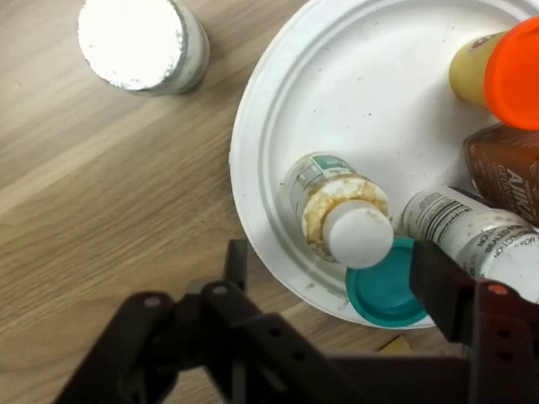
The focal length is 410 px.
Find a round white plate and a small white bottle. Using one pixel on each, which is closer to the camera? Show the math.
Round white plate: pixel (350, 97), depth ≈ 23.9 cm
Small white bottle: pixel (339, 202), depth ≈ 17.6 cm
Depths: 17.6 < 23.9
Closer to the camera: small white bottle
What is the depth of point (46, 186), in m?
0.254
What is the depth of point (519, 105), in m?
0.190
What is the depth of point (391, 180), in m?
0.255
